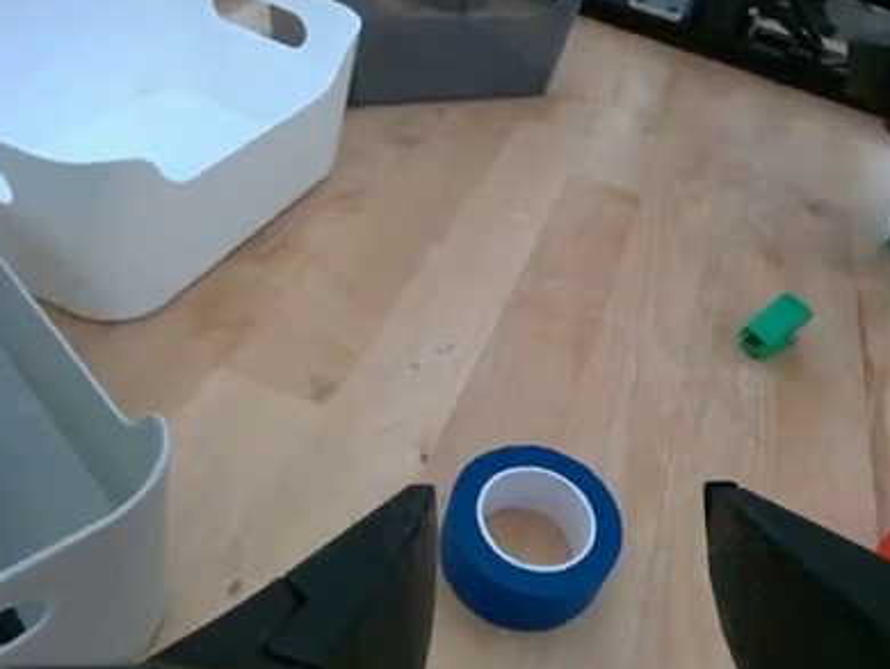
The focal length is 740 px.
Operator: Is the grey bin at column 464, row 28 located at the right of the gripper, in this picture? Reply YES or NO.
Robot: NO
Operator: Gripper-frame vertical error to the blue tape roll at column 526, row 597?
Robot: down: 8.8cm
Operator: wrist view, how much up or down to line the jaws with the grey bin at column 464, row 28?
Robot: up: 10.5cm
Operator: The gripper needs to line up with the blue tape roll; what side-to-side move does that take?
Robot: left: 0.2cm
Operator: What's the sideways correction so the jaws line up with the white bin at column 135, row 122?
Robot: left: 21.0cm
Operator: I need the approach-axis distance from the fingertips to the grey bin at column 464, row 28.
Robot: ~41.1cm
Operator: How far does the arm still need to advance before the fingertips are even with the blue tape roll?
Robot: ~9.8cm
